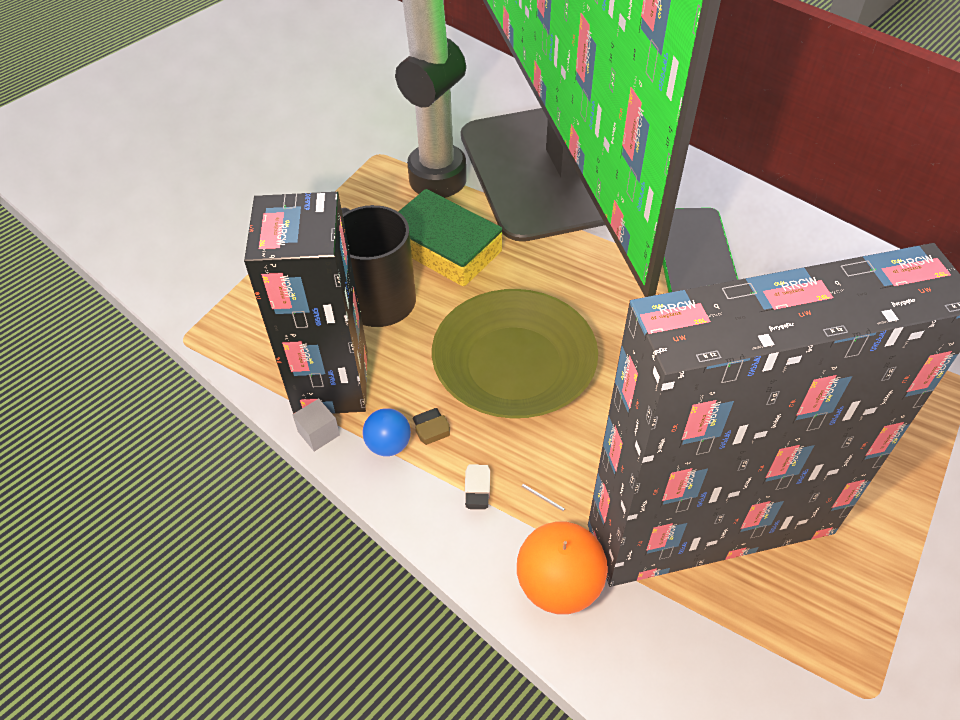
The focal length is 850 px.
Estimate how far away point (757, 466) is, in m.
0.580
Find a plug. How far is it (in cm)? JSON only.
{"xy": [431, 426], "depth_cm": 77.4}
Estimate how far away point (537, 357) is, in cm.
83.1
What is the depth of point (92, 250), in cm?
93.8
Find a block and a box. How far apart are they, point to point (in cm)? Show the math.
Block: at (316, 424), depth ≈ 75.6 cm
Box: at (765, 406), depth ≈ 51.8 cm
Offset in the image plane ≈ 32.1 cm
Depth offset = 75.6 − 51.8 = 23.8 cm
Total distance = √(offset in the image plane² + depth offset²) = √(32.1² + 23.8²) = 40.0 cm
